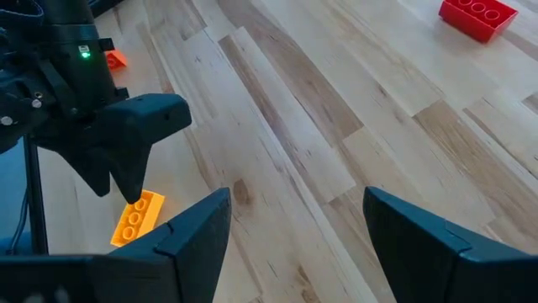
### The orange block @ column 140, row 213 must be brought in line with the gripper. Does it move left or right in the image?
Right

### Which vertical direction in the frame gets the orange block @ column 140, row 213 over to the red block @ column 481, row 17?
Up

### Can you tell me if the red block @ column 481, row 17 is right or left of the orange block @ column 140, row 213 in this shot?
Right

